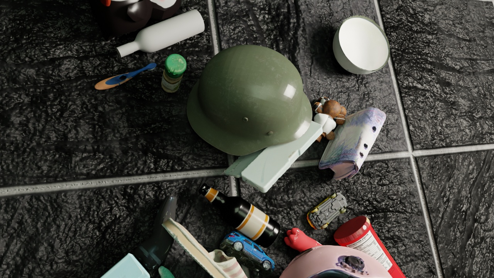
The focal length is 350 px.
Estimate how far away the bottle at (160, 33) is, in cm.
76.9
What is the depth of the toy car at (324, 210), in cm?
80.7
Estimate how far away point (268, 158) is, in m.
0.726
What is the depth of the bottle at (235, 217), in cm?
72.6
